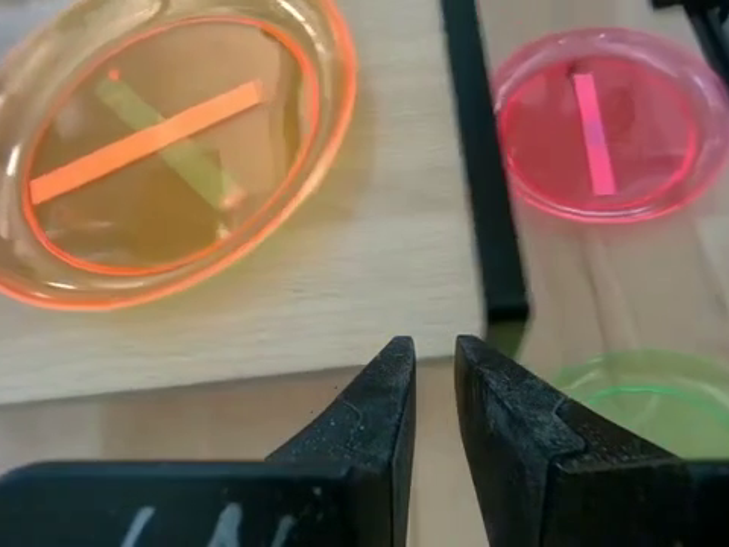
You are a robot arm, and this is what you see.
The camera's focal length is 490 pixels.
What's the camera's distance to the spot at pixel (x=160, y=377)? roughly 0.157 metres
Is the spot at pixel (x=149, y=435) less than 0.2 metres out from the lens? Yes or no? no
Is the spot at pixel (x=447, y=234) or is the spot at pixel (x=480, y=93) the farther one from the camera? the spot at pixel (x=447, y=234)
